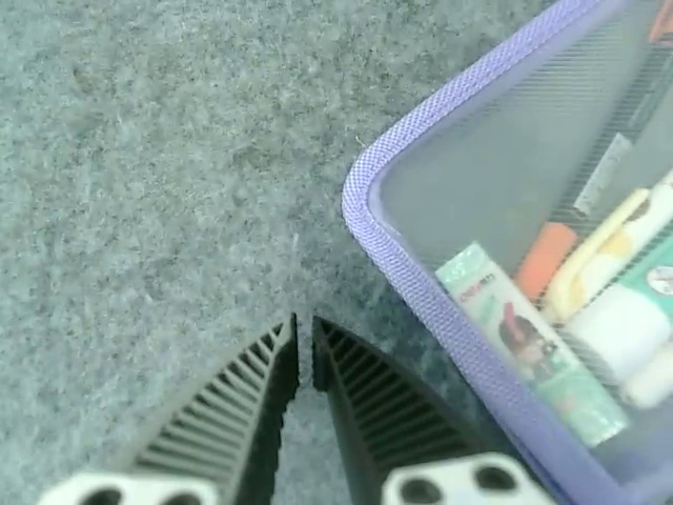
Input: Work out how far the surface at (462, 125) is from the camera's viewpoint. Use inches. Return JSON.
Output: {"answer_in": 6.8}
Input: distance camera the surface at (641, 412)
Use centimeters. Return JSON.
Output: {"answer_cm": 14.1}
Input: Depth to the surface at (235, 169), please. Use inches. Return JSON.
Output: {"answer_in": 6.9}
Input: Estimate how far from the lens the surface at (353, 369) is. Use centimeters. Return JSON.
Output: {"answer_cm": 11.0}
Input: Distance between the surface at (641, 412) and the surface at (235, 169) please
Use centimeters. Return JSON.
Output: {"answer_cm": 15.4}
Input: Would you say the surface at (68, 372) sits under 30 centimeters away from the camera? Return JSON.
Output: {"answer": true}
